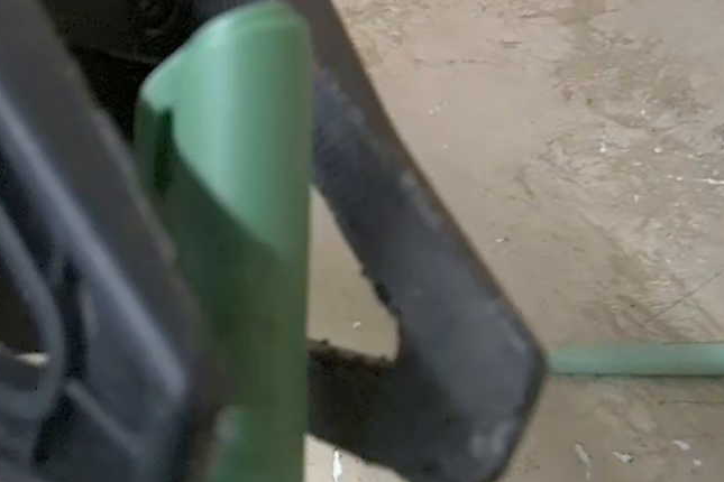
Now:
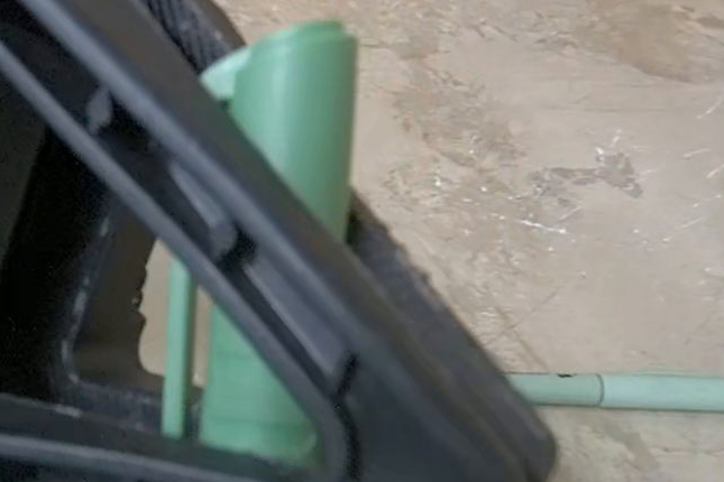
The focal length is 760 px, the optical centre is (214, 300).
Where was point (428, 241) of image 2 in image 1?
[589, 210]
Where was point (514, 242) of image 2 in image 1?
[693, 204]
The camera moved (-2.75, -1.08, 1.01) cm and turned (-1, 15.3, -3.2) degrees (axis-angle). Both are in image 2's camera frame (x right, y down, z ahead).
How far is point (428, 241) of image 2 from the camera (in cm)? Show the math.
In image 1: (589, 210)
Lens distortion: small
With the camera's turn undone = (589, 210) rotated by (1, -15.3, 3.2) degrees = (366, 219)
Disparity in x = 366 - 428 = -62 px
Pixels from centre = 366 - 214 = 152 px
Depth = (focal length · move right - pixels from centre · move ahead) / disparity = (760 · (-2.75) - 152 · 1.01) / (-62) = (-2090 - 153.52) / (-62) = -2243.52 / (-62) = 36.2 cm
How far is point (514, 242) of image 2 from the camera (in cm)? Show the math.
In image 1: (693, 204)
Lens distortion: small
With the camera's turn undone = (693, 204) rotated by (1, -15.3, 3.2) degrees = (450, 221)
Disparity in x = 450 - 514 = -64 px
Pixels from centre = 450 - 214 = 236 px
Depth = (focal length · move right - pixels from centre · move ahead) / disparity = (760 · (-2.75) - 236 · 1.01) / (-64) = (-2090 - 238.36) / (-64) = -2328.36 / (-64) = 36.4 cm
